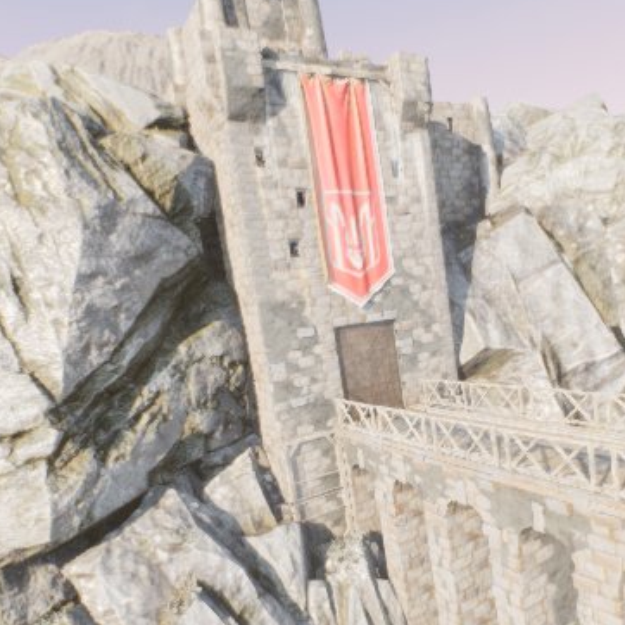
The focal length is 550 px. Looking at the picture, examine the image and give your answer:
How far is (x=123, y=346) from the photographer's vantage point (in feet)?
62.1

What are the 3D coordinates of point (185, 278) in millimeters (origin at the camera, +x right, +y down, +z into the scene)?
(-4653, -1143, 21908)

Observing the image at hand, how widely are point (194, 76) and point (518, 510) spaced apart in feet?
60.9

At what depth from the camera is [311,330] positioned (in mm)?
21854

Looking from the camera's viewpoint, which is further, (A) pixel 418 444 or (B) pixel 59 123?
(B) pixel 59 123

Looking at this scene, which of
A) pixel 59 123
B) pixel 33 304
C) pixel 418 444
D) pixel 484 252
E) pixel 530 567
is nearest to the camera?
pixel 530 567

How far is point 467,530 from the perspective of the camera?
1661cm

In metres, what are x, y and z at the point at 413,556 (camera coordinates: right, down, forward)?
(3.74, 9.04, 19.22)

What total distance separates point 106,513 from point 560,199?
26.0 metres

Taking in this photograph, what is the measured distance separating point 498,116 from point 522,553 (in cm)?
2729

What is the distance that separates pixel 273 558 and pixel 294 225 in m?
12.4

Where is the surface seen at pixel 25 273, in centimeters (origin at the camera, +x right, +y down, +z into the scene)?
(-860, -104, 1828)

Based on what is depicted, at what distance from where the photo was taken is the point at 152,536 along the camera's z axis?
18322 mm

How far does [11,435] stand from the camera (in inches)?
672

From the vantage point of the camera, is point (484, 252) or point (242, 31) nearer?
point (242, 31)

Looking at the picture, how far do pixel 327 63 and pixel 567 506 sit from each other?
18.7 metres

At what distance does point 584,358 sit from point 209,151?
1901 cm

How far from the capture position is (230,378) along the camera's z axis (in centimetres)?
2192

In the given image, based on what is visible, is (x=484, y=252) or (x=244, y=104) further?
(x=484, y=252)

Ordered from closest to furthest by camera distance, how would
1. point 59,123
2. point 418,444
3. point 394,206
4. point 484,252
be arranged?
1. point 418,444
2. point 59,123
3. point 394,206
4. point 484,252

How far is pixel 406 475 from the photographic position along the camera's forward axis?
1798 cm

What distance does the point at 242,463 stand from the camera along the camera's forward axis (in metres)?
21.8

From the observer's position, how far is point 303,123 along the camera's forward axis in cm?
2233
